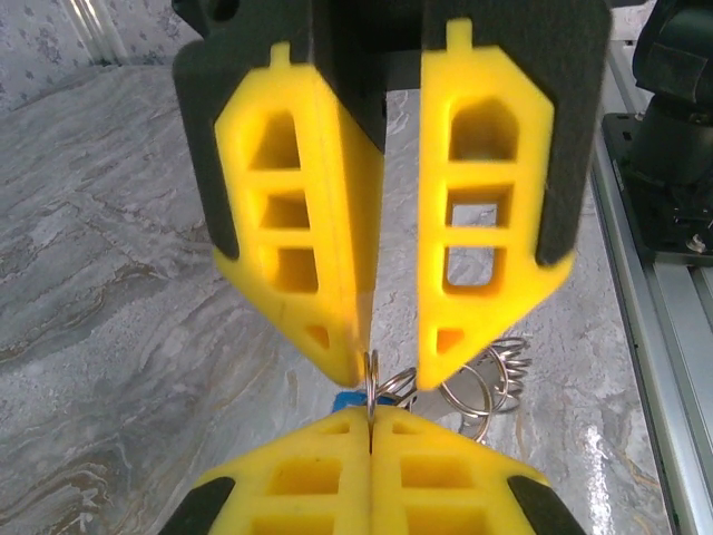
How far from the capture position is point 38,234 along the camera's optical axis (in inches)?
15.22

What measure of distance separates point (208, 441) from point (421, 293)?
213mm

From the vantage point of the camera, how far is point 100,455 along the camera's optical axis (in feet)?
0.797

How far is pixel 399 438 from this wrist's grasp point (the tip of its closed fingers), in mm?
20

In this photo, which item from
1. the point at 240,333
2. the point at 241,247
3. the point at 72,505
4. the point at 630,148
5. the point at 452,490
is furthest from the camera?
the point at 630,148

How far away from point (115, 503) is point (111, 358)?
0.315 ft

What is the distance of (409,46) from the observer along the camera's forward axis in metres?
0.103

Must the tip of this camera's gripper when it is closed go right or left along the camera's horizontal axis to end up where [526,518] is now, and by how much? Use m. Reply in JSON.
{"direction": "right", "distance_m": 0.019}

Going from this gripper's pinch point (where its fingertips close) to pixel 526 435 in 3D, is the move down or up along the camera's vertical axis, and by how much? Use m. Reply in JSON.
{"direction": "down", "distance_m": 0.054}

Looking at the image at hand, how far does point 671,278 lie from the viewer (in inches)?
11.72

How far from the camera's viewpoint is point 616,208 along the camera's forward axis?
0.348 meters

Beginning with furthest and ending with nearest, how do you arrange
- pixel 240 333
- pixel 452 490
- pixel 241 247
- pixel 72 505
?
1. pixel 240 333
2. pixel 72 505
3. pixel 241 247
4. pixel 452 490

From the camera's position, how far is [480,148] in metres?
0.078

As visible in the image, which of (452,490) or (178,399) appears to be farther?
(178,399)

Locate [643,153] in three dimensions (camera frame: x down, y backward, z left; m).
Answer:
(-0.091, -0.343, -0.223)

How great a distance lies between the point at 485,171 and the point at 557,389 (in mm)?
219

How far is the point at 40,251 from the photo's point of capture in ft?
1.215

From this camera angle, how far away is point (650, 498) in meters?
0.206

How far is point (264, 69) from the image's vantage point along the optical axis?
2.78 inches

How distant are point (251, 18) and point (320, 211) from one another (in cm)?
3.3

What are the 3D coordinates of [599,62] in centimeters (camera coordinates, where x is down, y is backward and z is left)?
(-2.8, -6.0, -3.3)

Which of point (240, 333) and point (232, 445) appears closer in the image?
point (232, 445)

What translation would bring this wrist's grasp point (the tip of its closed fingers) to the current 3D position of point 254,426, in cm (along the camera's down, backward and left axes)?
(5.5, -15.4, 6.2)

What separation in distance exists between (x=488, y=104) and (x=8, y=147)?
627mm

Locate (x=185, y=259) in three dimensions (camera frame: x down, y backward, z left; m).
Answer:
(-0.007, -0.347, 0.141)

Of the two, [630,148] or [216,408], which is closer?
[216,408]

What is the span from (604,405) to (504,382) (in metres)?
0.054
